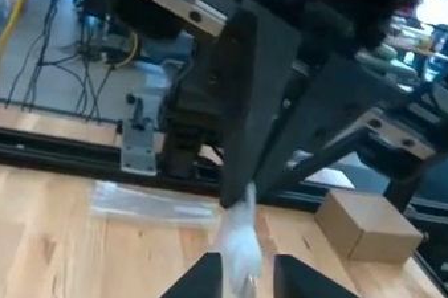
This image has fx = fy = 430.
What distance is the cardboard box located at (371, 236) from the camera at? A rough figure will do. The distance between the lens and the cardboard box located at (371, 236) is 58 cm.
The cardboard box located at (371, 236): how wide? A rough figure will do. The cardboard box located at (371, 236) has a width of 14 cm.
